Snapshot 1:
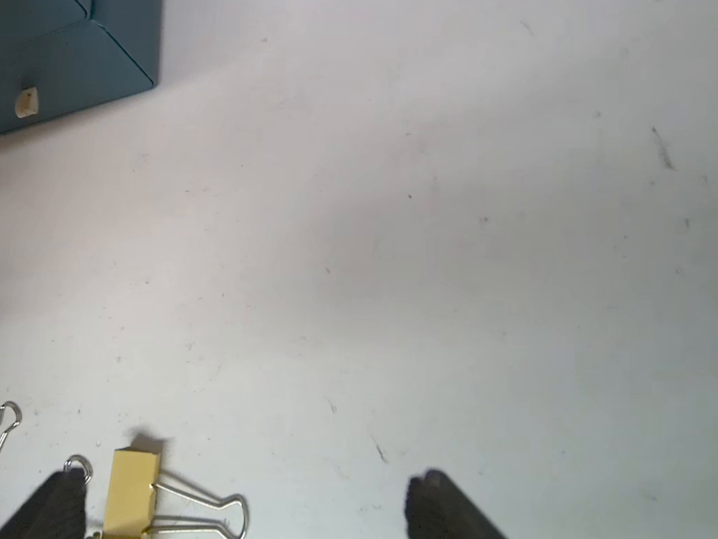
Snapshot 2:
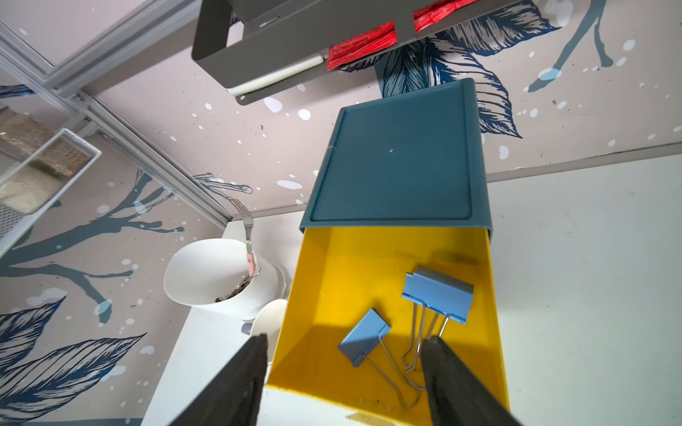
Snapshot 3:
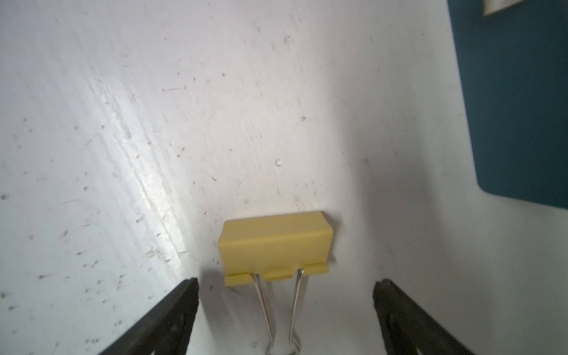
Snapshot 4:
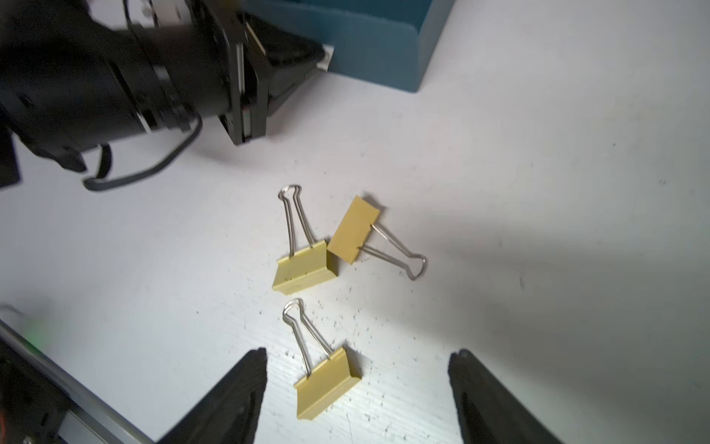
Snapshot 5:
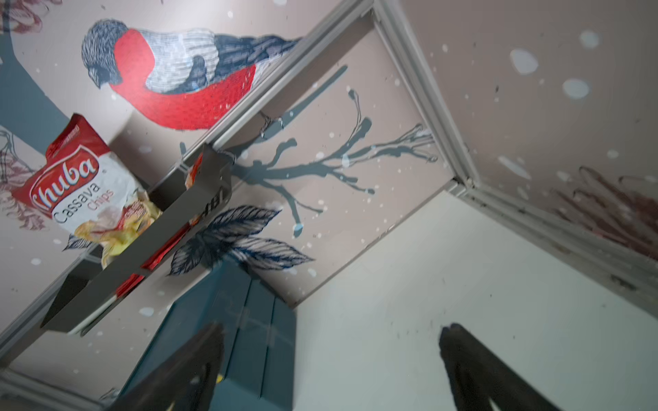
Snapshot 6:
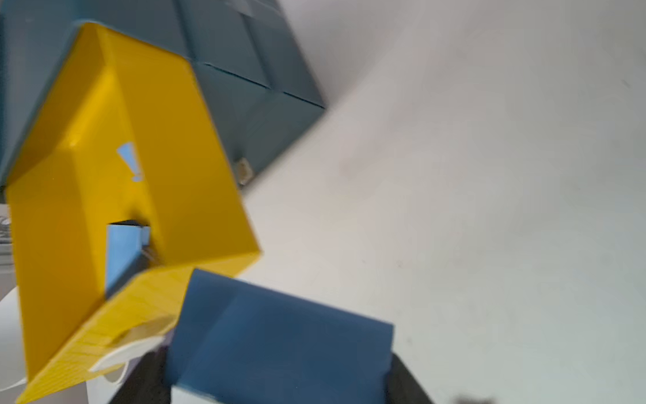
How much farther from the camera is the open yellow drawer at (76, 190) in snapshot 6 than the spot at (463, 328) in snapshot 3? 19.4 cm
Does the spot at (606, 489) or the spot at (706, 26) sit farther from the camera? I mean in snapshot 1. The spot at (706, 26)
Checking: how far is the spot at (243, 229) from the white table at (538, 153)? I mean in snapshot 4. 27.7 cm
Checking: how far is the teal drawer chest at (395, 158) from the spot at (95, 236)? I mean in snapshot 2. 60.0 cm
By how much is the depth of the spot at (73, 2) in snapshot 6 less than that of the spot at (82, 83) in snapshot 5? 24.1 cm
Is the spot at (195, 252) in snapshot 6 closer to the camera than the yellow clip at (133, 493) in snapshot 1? Yes
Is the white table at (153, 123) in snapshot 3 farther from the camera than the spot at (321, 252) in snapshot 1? No
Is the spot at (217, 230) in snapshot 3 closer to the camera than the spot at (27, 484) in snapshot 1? Yes
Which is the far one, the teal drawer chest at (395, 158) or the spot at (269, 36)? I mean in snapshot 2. The teal drawer chest at (395, 158)
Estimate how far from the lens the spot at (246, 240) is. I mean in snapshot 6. 19.8 cm
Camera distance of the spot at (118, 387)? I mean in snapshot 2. 48.3 cm
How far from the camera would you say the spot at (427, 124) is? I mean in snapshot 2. 28.1 cm
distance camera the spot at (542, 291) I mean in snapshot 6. 26.3 cm
